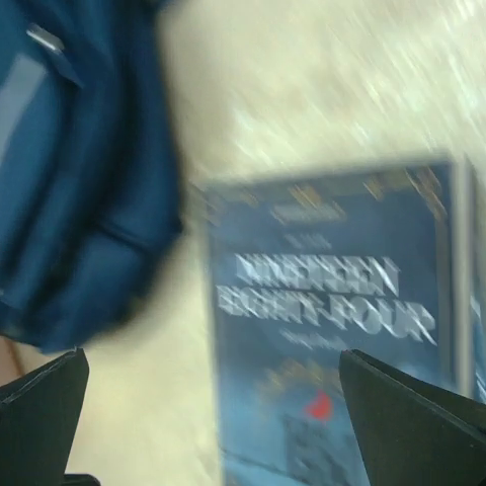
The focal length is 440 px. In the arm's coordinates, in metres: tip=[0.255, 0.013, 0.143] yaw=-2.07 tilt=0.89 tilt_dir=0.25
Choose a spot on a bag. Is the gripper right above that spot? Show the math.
Bag: at (57, 172)
Where the gripper would land: (333, 303)
Offset right in the picture ≈ -0.182 m
Offset up in the picture ≈ 0.067 m
Picture right, in the arm's axes = (cos(yaw), sin(yaw)) = (cos(-2.07), sin(-2.07)) = (-0.479, -0.878)
Picture up, in the arm's axes = (-sin(yaw), cos(yaw)) = (0.878, -0.479)
Move = offset right · picture right + offset up · picture up = -0.182 · (-0.479, -0.878) + 0.067 · (0.878, -0.479) = (0.146, 0.128) m
Goal = tip + move = (0.255, 0.013) + (0.146, 0.128) = (0.401, 0.141) m
Length of the move = √(0.146² + 0.128²) = 0.194 m
Lined up (within 0.02 m)? 0.194 ≥ 0.02, so no
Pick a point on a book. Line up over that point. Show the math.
Book: at (340, 304)
Where the gripper would land: (333, 303)
Offset right in the picture ≈ 0.004 m
Offset up in the picture ≈ 0.000 m
Picture right, in the arm's axes = (cos(yaw), sin(yaw)) = (cos(-2.07), sin(-2.07)) = (-0.479, -0.878)
Picture up, in the arm's axes = (-sin(yaw), cos(yaw)) = (0.878, -0.479)
Move = offset right · picture right + offset up · picture up = 0.004 · (-0.479, -0.878) + 0.000 · (0.878, -0.479) = (-0.002, -0.004) m
Goal = tip + move = (0.255, 0.013) + (-0.002, -0.004) = (0.253, 0.009) m
Length of the move = √((-0.002)² + (-0.004)²) = 0.004 m
Lined up before moving (within 0.02 m)? 0.004 < 0.02, so yes
